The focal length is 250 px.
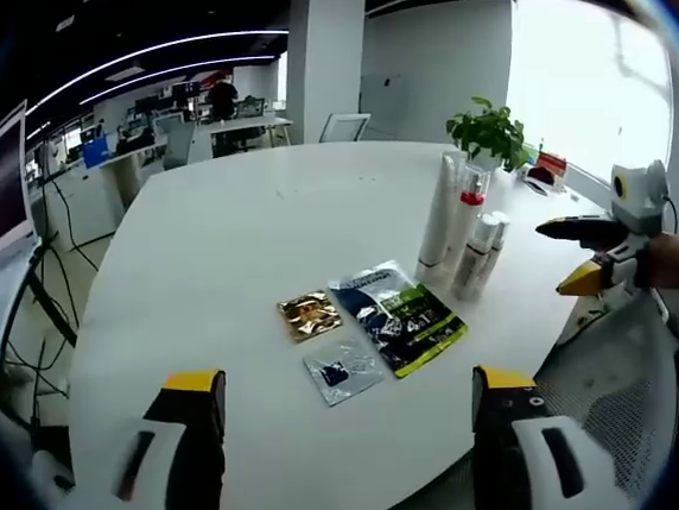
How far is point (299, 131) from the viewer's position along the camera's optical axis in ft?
8.951

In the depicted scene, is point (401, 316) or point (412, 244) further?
point (412, 244)

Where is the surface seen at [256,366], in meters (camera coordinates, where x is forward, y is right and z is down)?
(0.235, -0.087, 0.117)

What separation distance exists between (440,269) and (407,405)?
0.206 m

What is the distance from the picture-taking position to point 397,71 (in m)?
2.641

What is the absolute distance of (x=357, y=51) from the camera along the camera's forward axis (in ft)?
7.634

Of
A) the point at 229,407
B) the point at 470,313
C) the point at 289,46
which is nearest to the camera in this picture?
the point at 229,407

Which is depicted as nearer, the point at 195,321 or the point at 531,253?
the point at 195,321

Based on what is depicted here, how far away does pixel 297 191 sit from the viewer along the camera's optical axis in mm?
610

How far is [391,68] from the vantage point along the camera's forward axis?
2.678 metres

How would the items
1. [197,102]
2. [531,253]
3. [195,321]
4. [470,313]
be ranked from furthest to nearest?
1. [197,102]
2. [531,253]
3. [470,313]
4. [195,321]

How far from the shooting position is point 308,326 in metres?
0.283

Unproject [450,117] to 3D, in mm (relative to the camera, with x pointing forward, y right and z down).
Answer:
(2345, 1254, -1572)

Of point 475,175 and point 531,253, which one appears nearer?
point 475,175

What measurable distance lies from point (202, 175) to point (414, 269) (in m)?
0.763

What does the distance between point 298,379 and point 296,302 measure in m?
0.108

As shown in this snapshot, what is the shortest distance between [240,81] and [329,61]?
372.9 centimetres

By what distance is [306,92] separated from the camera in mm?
2393

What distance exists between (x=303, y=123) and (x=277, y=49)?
13.154ft

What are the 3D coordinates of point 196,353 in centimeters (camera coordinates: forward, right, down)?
(23.7, -16.4, 11.2)

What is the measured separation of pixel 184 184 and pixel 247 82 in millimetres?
5841

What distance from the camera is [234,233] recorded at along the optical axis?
1.458ft

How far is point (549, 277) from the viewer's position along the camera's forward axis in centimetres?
36.6
